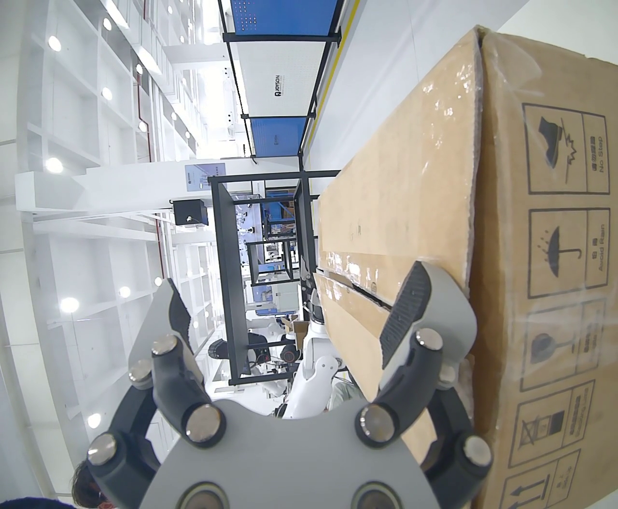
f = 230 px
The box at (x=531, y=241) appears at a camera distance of 0.08 m.
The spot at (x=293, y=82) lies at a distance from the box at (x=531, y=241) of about 2.84 m.
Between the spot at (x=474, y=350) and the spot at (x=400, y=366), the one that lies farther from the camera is the spot at (x=474, y=350).
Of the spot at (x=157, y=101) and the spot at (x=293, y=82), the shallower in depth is the spot at (x=293, y=82).
